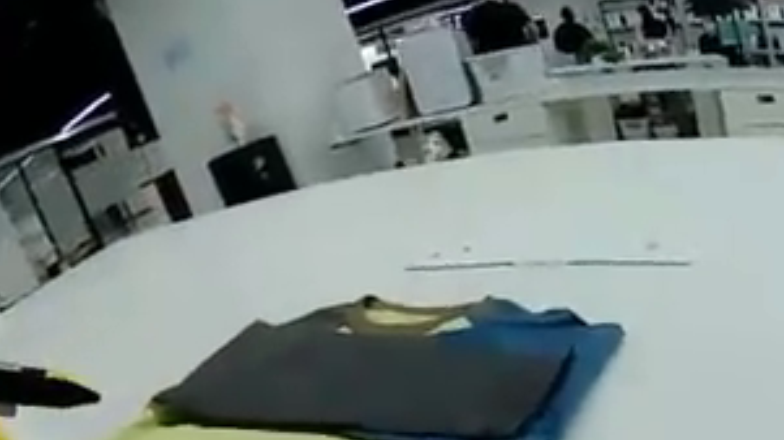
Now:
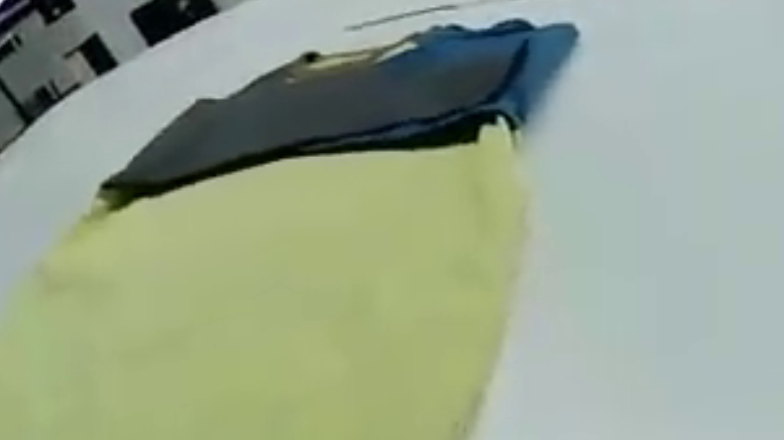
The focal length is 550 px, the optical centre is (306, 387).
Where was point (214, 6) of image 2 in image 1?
[289, 174]
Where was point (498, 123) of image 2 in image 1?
out of view
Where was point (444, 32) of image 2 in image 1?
[496, 311]
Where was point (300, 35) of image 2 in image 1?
[364, 261]
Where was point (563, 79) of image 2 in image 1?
[599, 396]
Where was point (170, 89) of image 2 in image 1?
[233, 282]
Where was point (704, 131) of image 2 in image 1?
out of view
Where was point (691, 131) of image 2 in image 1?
out of view
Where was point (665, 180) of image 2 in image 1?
out of view
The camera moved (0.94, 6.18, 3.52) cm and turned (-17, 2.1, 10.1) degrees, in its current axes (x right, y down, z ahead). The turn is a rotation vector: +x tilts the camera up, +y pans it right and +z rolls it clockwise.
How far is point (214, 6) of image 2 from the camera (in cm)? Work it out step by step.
In image 1: (289, 174)
Lens distortion: too large to triangulate
Estimated depth ~ 220.5 cm
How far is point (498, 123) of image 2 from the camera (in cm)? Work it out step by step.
In image 1: out of view, so can't triangulate
Estimated depth ~ 21.6 cm
